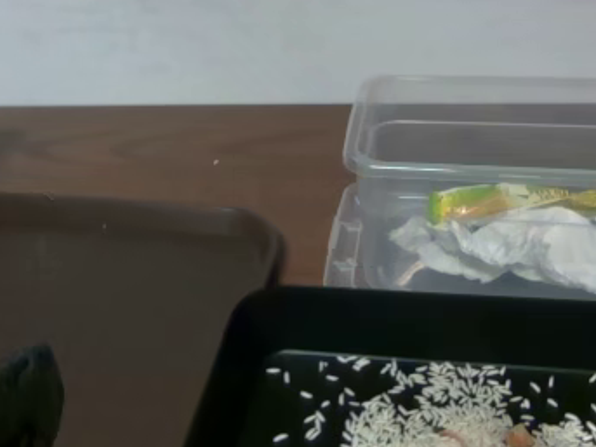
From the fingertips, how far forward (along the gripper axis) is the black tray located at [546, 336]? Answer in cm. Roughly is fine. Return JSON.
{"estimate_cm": 16}
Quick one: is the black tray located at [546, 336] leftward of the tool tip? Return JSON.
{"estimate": false}
